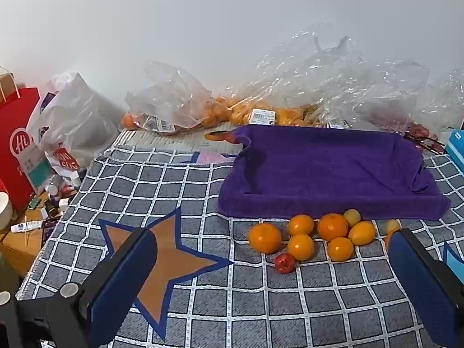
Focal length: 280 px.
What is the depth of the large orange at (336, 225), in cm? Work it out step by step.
Physical span ~ 4.2 cm
Opposite edges: (317, 231), (347, 222)
Apparent span = sqrt((347 - 317)**2 + (231 - 222)**2) = 31 px
Depth = focal length * physical span / apparent span = 280 * 4.2 / 31 = 37.9 cm
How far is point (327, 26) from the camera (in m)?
0.595
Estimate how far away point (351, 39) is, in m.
0.611
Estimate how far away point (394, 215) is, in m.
0.396
